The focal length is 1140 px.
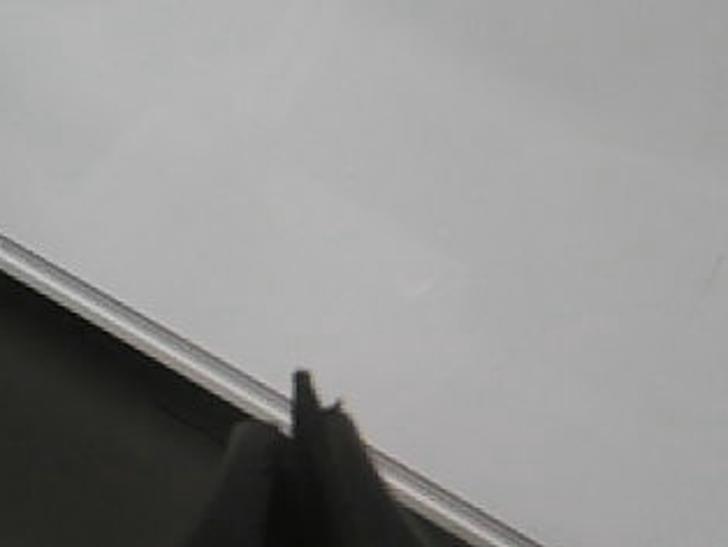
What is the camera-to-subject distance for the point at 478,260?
1.487 feet

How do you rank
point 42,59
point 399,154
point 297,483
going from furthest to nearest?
point 42,59
point 399,154
point 297,483

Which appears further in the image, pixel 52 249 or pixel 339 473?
pixel 52 249

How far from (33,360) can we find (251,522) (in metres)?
1.22

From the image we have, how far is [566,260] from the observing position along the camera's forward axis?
1.448 feet

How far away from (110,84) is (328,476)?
0.40 metres

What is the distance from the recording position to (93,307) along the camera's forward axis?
1.712 ft

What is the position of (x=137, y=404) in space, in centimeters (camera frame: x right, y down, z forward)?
(-24.8, 14.3, 124.8)

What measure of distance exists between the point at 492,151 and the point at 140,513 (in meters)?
0.87

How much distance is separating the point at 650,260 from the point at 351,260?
118mm

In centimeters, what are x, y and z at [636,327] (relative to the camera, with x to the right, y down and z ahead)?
(10.2, 2.0, 44.3)

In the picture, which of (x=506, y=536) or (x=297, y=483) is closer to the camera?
(x=297, y=483)

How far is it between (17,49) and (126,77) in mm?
54

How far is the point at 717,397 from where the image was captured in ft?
1.46

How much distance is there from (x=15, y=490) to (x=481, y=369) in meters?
0.85

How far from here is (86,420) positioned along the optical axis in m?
1.23

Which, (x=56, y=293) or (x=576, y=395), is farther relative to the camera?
(x=56, y=293)

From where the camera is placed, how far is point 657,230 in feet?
1.39

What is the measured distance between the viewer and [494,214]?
44.3cm

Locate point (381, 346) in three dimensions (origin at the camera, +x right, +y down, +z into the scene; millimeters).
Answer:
(7, 30, 484)

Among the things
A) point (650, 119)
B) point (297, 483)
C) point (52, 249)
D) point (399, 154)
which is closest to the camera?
point (297, 483)

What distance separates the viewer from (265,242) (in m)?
0.48

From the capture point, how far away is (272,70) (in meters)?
0.45
